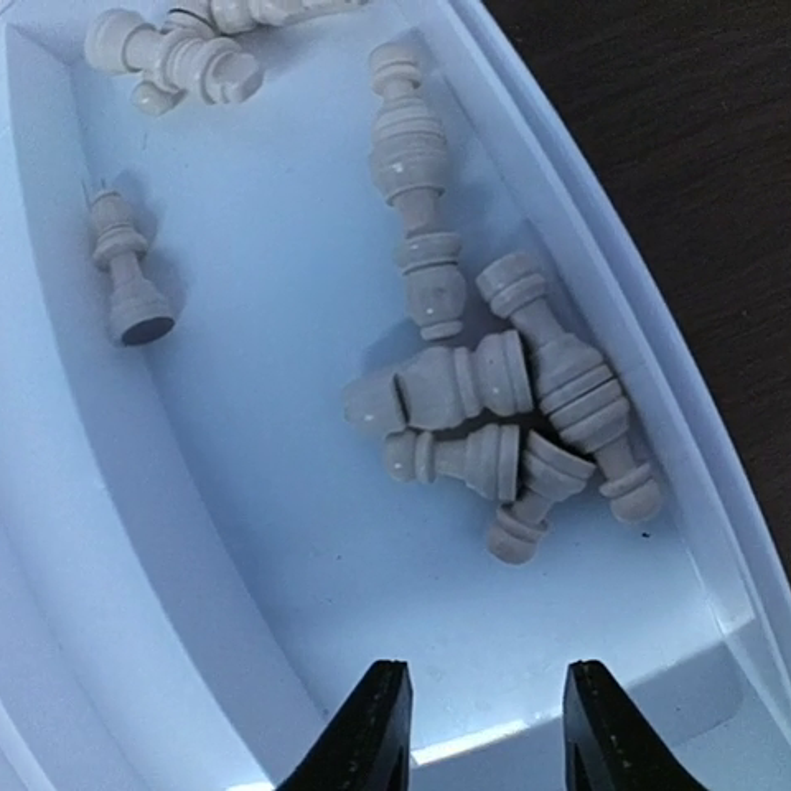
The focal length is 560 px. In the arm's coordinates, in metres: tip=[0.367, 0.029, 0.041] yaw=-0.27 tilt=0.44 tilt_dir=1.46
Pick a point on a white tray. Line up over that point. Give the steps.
White tray: at (42, 544)
Spot straight below the gripper: (495, 632)
Gap right in the picture ~ -0.134 m
Gap up in the picture ~ 0.013 m
Picture right, in the arm's axes = (cos(yaw), sin(yaw)) = (cos(-0.27), sin(-0.27)) = (0.964, -0.267)
Picture up, in the arm's axes = (-sin(yaw), cos(yaw)) = (0.267, 0.964)
Move = gap right * picture right + gap up * picture up = -0.134 * (0.964, -0.267) + 0.013 * (0.267, 0.964) = (-0.126, 0.048) m
New position = tip + move = (0.367, 0.029) + (-0.126, 0.048) = (0.241, 0.077) m
Distance to move = sqrt((-0.126)**2 + 0.048**2) = 0.135 m
Lined up before the move (within 0.02 m)? 0.135 >= 0.02, so no
